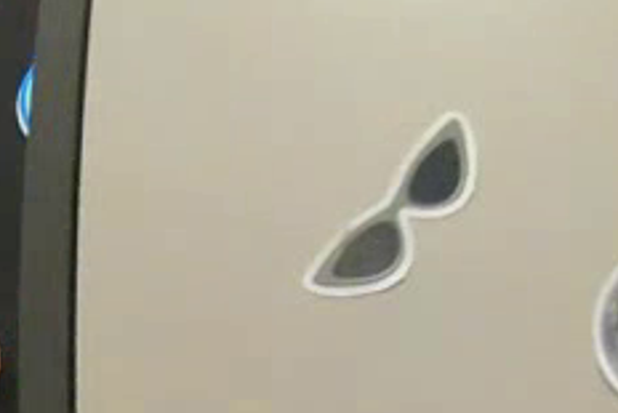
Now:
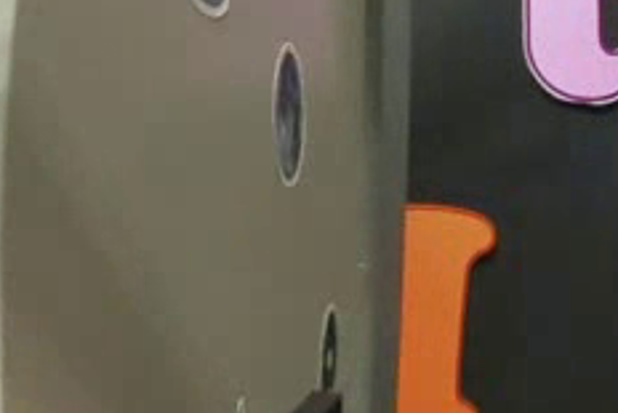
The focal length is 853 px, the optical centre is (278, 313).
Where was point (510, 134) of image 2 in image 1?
out of view
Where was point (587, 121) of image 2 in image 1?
out of view
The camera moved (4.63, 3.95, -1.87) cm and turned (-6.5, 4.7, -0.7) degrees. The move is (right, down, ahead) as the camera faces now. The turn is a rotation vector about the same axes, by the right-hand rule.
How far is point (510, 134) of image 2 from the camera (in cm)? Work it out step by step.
In image 1: out of view, so can't triangulate
Estimated depth ≈ 61.1 cm
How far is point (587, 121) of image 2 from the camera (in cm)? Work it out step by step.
In image 1: out of view, so can't triangulate
Estimated depth ≈ 62.4 cm
